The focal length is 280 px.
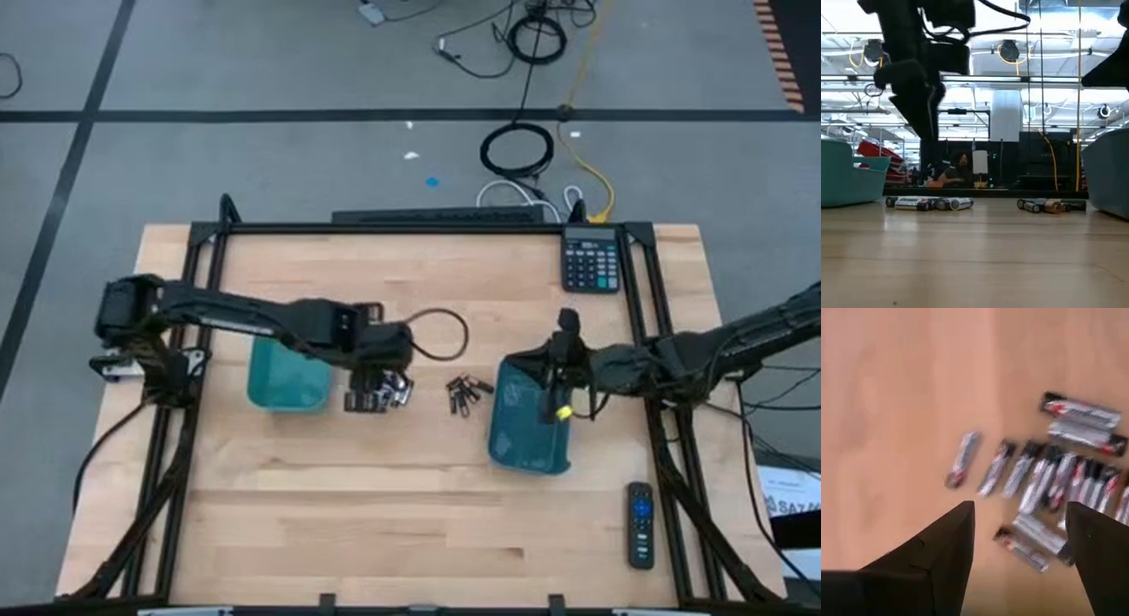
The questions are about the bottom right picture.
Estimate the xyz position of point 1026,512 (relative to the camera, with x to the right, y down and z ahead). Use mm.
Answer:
(34, 33, 180)

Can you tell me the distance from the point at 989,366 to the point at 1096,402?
7.4 centimetres

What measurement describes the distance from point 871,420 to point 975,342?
9.7 cm

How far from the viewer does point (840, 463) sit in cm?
23.1

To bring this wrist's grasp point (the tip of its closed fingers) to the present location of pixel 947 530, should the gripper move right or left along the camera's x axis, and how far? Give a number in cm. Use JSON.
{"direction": "left", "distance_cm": 2.8}

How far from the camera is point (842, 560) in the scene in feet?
0.79

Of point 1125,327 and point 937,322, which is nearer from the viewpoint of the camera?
point 1125,327

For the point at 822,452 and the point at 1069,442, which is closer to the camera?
the point at 1069,442

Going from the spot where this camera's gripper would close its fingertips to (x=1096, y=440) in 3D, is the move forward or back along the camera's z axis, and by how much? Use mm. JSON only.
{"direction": "forward", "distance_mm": 55}

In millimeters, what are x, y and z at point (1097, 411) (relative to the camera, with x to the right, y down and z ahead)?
(75, -31, 163)

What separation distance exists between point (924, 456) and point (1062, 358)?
117 millimetres

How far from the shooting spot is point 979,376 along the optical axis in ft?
0.62

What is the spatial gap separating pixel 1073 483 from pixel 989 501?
0.06 metres

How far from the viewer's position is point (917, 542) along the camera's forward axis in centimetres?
7.0

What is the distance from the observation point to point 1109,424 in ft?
0.53

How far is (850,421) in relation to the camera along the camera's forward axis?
0.22m

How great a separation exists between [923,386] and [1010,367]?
6.4cm

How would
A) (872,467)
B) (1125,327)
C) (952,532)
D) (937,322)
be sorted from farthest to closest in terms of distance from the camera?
1. (872,467)
2. (937,322)
3. (1125,327)
4. (952,532)

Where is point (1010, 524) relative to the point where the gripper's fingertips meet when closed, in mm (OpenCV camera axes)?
(5, 24, 87)

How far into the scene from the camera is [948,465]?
0.20m

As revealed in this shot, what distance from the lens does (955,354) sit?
19.4 centimetres

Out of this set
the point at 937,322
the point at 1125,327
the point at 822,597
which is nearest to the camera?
the point at 822,597

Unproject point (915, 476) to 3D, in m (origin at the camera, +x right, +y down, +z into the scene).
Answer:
(-0.044, 0.011, 0.213)

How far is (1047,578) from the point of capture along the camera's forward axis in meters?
0.19

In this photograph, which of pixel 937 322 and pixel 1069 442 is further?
pixel 937 322

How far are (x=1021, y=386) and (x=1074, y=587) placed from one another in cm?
14.2

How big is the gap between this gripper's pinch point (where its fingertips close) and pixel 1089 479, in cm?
7.8
